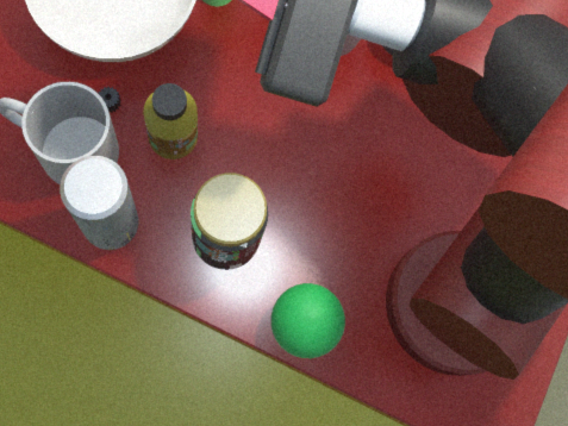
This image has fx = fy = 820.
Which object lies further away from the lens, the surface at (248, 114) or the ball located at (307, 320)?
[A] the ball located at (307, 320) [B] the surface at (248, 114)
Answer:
[B]
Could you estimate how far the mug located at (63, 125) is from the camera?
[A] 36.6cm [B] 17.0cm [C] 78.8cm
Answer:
[C]
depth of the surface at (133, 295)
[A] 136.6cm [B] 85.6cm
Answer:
[A]
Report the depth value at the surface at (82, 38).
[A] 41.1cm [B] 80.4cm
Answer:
[B]
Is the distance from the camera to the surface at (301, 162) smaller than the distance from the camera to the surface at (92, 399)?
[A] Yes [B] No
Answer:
[A]
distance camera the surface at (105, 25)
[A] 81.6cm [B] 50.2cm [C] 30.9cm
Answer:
[A]
